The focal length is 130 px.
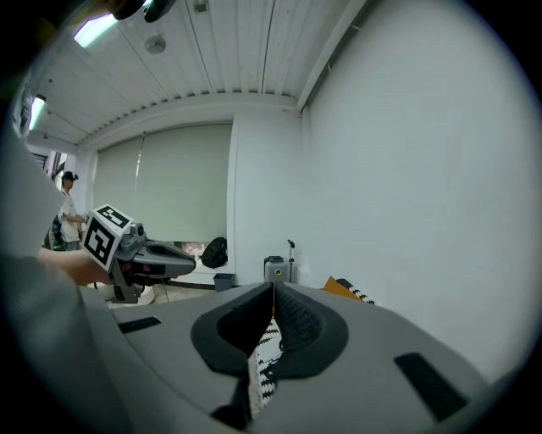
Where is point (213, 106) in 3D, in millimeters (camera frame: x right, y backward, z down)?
(-935, -1651, -1850)

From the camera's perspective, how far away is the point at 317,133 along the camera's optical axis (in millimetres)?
1588

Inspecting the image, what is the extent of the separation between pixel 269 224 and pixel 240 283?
1.093 m

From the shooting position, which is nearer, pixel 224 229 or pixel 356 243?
pixel 356 243

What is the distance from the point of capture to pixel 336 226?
47.57 inches

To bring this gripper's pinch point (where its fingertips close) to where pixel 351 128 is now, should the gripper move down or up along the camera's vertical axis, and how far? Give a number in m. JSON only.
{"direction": "up", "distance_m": 0.874}

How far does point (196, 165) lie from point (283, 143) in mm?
1530

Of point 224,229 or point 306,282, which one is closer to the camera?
point 306,282

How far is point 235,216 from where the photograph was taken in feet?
6.236

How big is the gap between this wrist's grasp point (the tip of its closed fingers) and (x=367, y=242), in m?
1.031

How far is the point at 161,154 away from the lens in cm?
186.8

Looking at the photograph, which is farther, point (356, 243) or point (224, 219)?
point (224, 219)

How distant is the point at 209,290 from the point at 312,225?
1.984 m

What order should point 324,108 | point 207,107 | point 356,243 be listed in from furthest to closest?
1. point 207,107
2. point 324,108
3. point 356,243

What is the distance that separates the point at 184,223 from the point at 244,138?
1768mm

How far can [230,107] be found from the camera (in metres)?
1.722

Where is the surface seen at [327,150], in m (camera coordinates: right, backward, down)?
(0.687, -1.365, -0.799)

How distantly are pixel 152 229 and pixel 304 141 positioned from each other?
3.167m

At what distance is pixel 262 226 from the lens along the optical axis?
6.380ft

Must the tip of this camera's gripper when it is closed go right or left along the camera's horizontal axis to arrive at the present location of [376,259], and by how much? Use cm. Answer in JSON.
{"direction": "right", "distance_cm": 74.5}

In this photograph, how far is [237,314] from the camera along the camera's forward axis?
0.223 ft

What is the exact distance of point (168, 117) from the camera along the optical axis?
163.2cm

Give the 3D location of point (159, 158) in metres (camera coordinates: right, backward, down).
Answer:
(-2.094, -1.870, -1.123)

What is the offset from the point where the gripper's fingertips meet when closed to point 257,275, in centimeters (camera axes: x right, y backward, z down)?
(-20.1, -186.7, 88.5)

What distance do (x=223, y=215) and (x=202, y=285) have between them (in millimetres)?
1257

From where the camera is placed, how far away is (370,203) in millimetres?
806

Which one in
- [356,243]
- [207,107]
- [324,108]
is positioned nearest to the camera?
[356,243]
